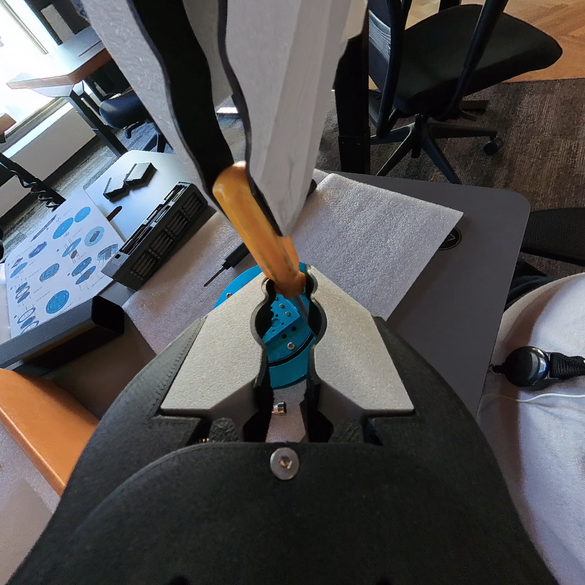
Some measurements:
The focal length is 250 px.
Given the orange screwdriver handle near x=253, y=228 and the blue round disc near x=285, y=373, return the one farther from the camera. the blue round disc
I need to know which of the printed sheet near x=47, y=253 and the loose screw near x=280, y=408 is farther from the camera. the printed sheet
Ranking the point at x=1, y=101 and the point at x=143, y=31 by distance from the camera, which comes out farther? the point at x=1, y=101
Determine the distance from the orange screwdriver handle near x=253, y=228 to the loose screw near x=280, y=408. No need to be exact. about 7in
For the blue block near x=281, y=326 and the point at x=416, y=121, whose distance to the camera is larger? the point at x=416, y=121
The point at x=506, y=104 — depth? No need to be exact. about 51in
